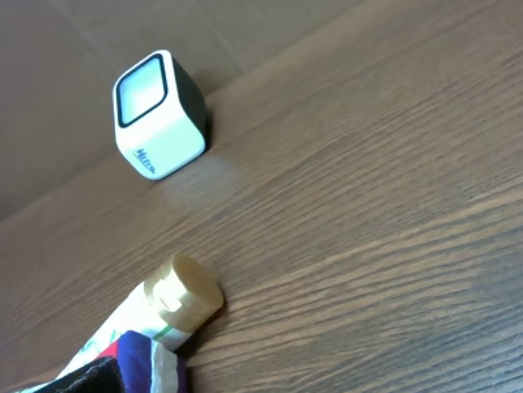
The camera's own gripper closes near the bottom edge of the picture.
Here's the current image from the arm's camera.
Query: Where does the white barcode scanner at <160, 100> sit, left or right, with respect to the gripper?
Result: left
Query: Is the gold cap at <182, 291> rightward of where the gripper currently is?
Result: no
Query: Please estimate how far the gold cap at <182, 291> lies ahead of the gripper tips along its pointing axis. (Unit: cm)
Result: 15.3 cm
Query: how far do the fingers have to go forward to get to the white barcode scanner at <160, 100>
(Unit: cm)
Result: 39.9 cm
